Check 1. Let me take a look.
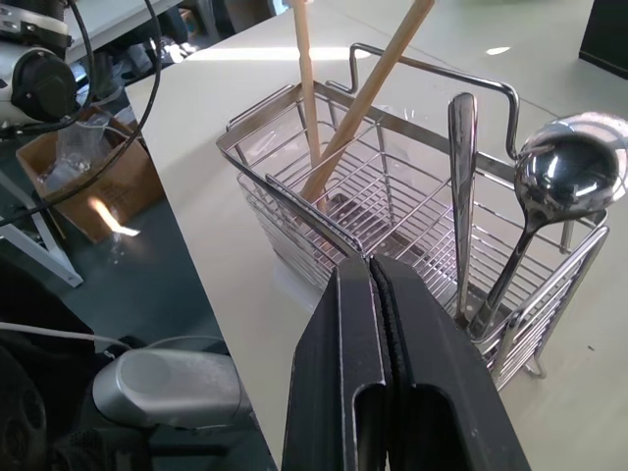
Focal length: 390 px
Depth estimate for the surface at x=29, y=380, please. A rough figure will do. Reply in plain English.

In camera coordinates, the surface at x=29, y=380 has a depth of 284 mm.

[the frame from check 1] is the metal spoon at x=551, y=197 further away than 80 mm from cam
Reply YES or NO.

YES

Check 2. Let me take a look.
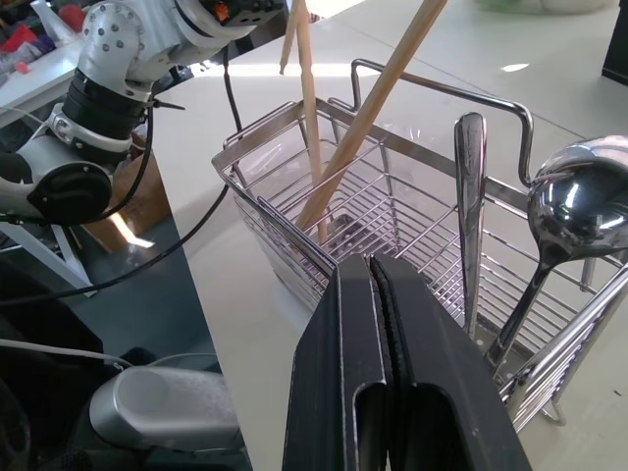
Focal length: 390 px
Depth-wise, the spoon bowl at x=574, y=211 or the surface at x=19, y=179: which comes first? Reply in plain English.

Out of the spoon bowl at x=574, y=211 and the surface at x=19, y=179, closest to the camera is the spoon bowl at x=574, y=211.

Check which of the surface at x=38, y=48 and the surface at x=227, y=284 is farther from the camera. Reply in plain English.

Of the two, the surface at x=38, y=48 and the surface at x=227, y=284, the farther is the surface at x=38, y=48.

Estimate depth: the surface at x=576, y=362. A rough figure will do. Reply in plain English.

Looking through the camera, the surface at x=576, y=362 is about 185 mm away.

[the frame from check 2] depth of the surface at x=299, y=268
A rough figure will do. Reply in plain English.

The range from the camera to the surface at x=299, y=268 is 248 mm.

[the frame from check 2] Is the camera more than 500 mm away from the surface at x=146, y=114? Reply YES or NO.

NO

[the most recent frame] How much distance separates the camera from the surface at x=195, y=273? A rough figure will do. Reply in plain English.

In camera coordinates, the surface at x=195, y=273 has a depth of 379 mm.

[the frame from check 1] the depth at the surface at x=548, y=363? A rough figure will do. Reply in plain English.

In camera coordinates, the surface at x=548, y=363 has a depth of 253 mm.

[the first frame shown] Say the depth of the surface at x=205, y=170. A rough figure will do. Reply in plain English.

The surface at x=205, y=170 appears at a camera distance of 472 mm.

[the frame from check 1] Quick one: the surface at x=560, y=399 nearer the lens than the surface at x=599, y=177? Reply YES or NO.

NO

